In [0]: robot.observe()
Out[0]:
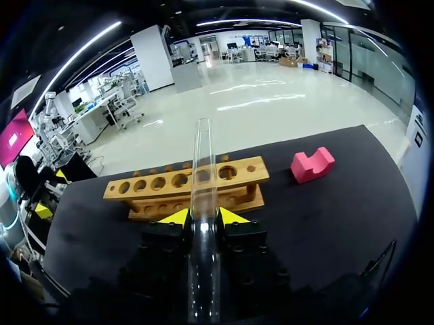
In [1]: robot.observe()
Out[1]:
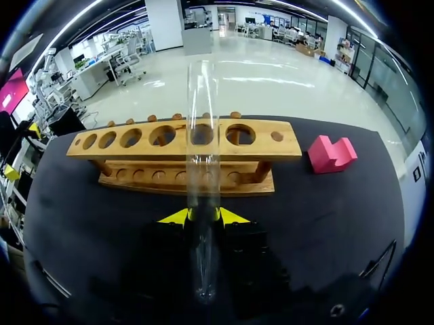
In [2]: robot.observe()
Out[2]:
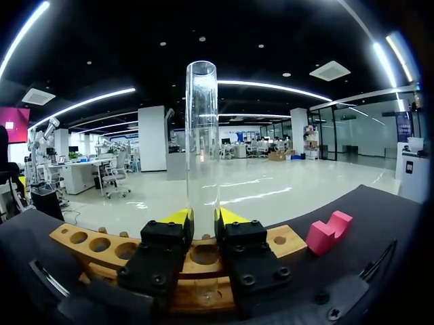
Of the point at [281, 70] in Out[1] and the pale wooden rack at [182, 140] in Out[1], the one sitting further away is the point at [281, 70] in Out[1].
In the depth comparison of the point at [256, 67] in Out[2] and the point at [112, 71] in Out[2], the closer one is the point at [112, 71] in Out[2].
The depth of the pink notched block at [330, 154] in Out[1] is 0.5 feet.
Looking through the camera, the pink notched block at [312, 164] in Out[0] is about 0.7 feet away.
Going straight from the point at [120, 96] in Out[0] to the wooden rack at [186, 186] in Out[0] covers 11.7 feet.
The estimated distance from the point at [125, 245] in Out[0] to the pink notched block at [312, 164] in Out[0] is 1.2 feet.
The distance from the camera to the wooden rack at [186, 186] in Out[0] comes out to 0.5 feet.
